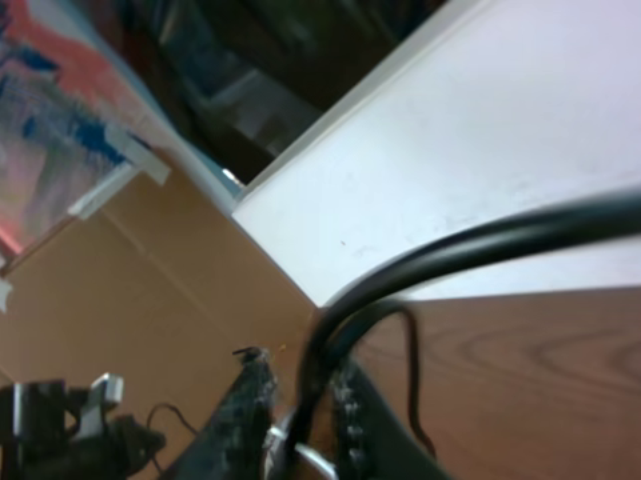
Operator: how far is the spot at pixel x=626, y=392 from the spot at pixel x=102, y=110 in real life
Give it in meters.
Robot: approx. 1.138 m
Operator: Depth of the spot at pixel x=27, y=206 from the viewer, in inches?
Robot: approx. 36.7 in
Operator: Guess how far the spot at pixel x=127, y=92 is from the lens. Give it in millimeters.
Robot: approx. 1078 mm
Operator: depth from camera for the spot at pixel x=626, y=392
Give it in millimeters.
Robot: approx. 422 mm
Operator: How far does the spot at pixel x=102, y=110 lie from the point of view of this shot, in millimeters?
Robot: approx. 1042 mm
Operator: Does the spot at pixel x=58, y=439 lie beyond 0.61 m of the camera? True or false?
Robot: false
